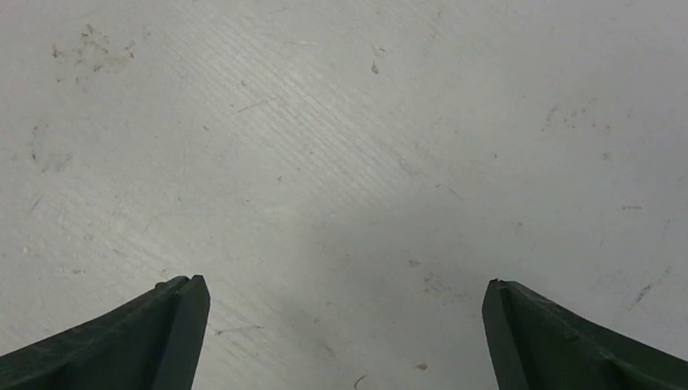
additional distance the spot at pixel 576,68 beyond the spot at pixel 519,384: 11 cm.
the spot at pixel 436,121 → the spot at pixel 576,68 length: 6 cm.
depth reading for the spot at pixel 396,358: 22 cm.
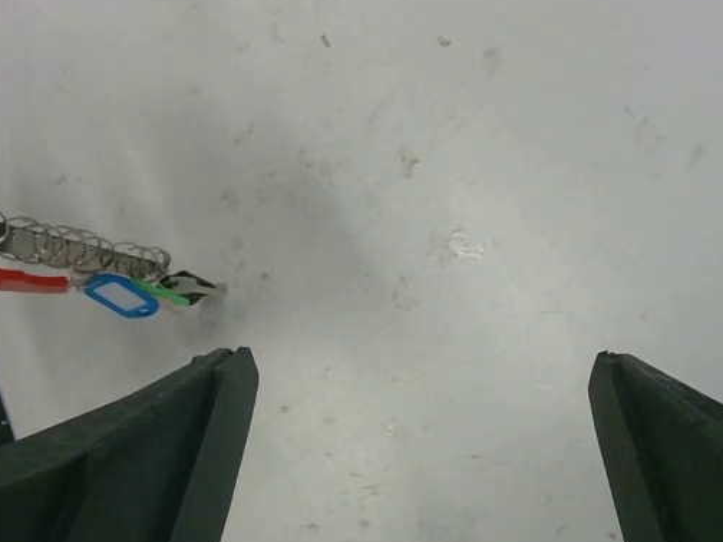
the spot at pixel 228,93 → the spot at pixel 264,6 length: 8 cm.
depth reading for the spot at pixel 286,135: 47 cm.
